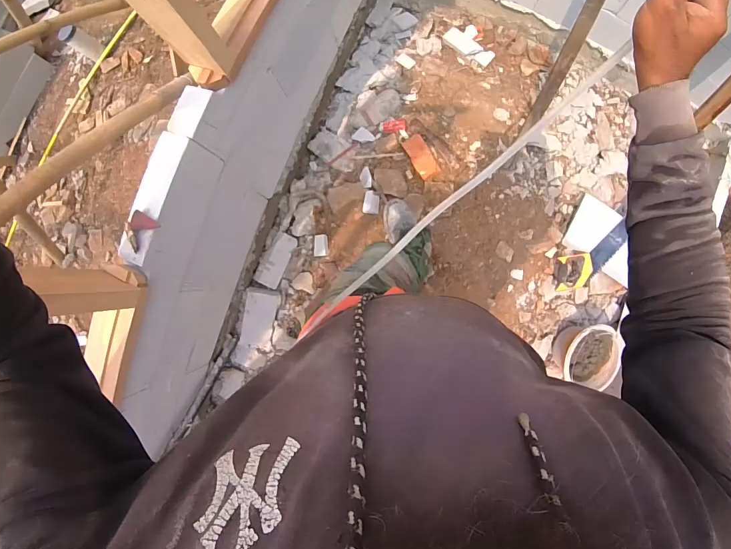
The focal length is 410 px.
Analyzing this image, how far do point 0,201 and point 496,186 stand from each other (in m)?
1.421

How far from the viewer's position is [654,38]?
227 mm

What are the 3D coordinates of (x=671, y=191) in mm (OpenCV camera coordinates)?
(266, -68, 279)

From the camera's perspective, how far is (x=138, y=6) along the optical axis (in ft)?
1.597

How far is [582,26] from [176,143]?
96.3cm

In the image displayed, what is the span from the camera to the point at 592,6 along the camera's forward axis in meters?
0.688

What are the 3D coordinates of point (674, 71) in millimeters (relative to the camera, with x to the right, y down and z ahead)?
(254, -161, 235)

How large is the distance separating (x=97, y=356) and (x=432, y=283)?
3.449 feet

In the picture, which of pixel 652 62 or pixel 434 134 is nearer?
pixel 652 62

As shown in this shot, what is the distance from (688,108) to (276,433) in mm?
404

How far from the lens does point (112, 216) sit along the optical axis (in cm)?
144.8

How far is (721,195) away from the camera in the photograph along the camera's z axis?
123.8 cm

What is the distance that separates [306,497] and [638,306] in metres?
0.357

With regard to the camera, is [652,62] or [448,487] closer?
[448,487]

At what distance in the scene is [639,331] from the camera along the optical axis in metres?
0.335

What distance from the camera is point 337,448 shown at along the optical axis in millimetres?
203

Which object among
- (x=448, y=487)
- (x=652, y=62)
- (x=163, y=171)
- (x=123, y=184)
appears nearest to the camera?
(x=448, y=487)

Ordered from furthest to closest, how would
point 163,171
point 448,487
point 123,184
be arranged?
1. point 123,184
2. point 163,171
3. point 448,487

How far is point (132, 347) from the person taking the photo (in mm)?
772

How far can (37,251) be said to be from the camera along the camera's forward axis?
5.166 feet

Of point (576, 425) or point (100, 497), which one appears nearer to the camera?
point (100, 497)

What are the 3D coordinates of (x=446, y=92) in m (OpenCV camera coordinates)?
(0.320, -0.715, 1.492)

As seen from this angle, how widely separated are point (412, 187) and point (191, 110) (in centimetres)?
84.2
